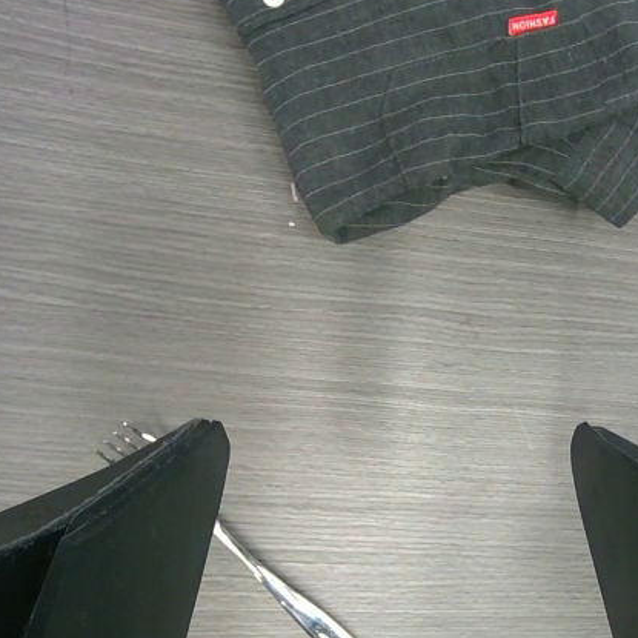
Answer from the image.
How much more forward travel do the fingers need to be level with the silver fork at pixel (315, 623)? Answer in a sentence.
The forward distance from the fingertips along the approach axis to the silver fork at pixel (315, 623) is 20 mm.
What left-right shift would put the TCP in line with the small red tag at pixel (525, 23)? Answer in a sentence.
Centering the tool tip on the small red tag at pixel (525, 23) calls for a sideways translation of 61 mm right.
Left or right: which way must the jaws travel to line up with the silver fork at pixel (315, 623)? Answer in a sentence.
The silver fork at pixel (315, 623) is positioned to the gripper's left.
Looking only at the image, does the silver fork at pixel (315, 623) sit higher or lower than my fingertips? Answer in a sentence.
In the image, the silver fork at pixel (315, 623) appears lower than the fingertips.
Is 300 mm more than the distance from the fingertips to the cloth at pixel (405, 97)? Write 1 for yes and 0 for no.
1
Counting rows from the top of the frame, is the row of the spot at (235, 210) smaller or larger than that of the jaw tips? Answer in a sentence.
The row number is smaller for the spot at (235, 210).
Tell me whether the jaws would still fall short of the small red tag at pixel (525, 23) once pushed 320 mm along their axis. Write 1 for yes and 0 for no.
0
